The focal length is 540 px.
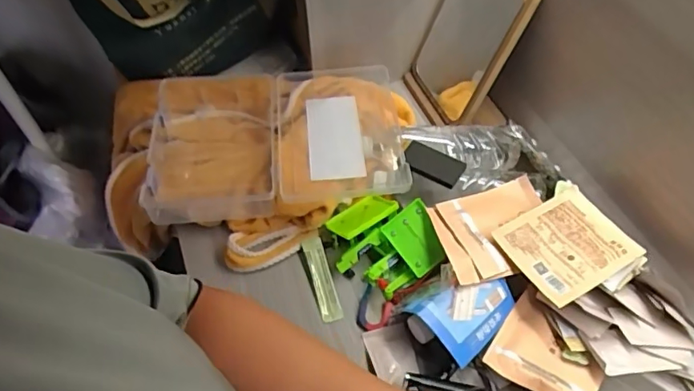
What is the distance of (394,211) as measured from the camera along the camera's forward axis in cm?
64.6

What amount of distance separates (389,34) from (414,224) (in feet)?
1.518

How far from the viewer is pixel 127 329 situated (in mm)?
292

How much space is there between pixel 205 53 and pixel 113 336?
0.622 metres

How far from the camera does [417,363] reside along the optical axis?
0.594 metres

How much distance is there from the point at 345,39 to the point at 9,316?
0.854 meters

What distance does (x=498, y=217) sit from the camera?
1.999 ft

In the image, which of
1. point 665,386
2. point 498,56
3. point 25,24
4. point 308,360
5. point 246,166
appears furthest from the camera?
point 25,24

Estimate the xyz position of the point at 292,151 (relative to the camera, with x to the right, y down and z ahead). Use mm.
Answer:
(-72, -59, 714)

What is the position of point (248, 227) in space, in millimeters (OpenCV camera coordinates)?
(-128, 42, 692)

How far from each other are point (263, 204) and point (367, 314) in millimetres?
181

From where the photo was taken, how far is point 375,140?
73.3 cm

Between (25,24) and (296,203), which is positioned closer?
(296,203)

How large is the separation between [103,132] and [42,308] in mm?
990

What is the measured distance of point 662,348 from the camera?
0.522 meters

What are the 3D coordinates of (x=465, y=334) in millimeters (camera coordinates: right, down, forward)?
(122, 143, 553)

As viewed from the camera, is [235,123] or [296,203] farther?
[235,123]

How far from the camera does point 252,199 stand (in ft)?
2.096

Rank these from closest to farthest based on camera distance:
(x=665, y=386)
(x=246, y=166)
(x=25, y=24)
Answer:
(x=665, y=386)
(x=246, y=166)
(x=25, y=24)

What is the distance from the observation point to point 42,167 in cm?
89.6

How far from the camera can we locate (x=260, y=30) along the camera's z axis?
84.7 centimetres

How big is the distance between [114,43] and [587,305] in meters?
0.703

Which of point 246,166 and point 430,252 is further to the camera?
point 246,166
